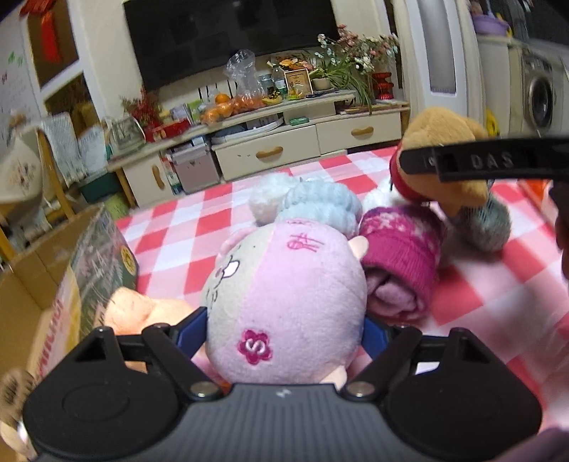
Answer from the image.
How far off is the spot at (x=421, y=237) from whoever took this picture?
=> About 17.9 cm.
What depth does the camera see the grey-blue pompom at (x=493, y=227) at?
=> It's 18.5 cm away.
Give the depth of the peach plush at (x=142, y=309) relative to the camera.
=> It's about 17.6 cm away.
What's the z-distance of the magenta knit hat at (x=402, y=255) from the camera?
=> Around 16.7 cm.
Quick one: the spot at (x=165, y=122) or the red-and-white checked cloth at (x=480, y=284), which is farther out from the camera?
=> The spot at (x=165, y=122), I'd say.
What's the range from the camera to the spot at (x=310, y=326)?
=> Looks like 9.8 cm.
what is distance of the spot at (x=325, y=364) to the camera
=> The camera is 10.0 cm from the spot at (x=325, y=364).
